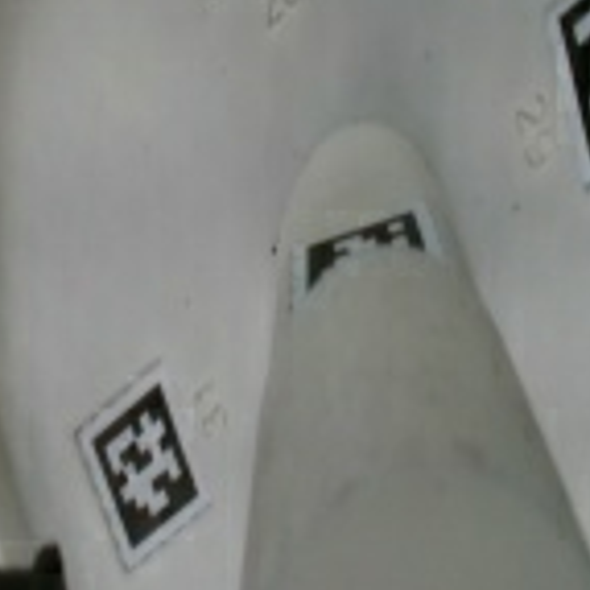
### What is the depth value of the spot at pixel (443, 559)?
64 mm

### need distance the spot at pixel (10, 381) to the spot at pixel (179, 10)
69 mm

### need distance the spot at pixel (550, 295) to the spot at pixel (307, 105)
63 mm

